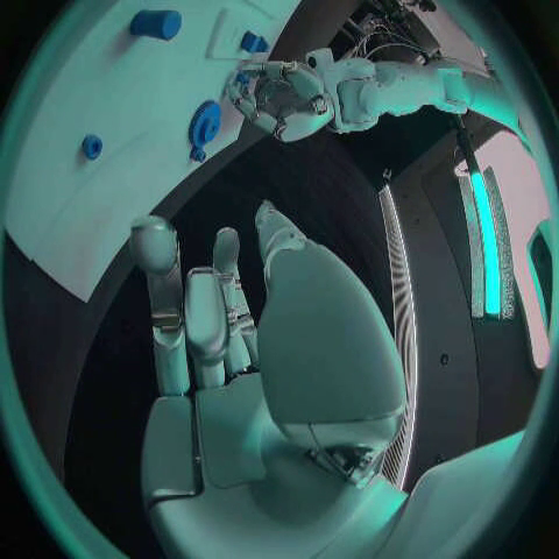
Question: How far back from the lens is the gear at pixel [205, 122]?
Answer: 0.168 m

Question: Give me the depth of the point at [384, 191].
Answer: 2.325 m

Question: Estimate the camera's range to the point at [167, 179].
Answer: 0.181 m

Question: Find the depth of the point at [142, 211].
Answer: 0.162 m

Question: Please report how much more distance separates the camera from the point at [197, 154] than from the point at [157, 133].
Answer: 0.085 m

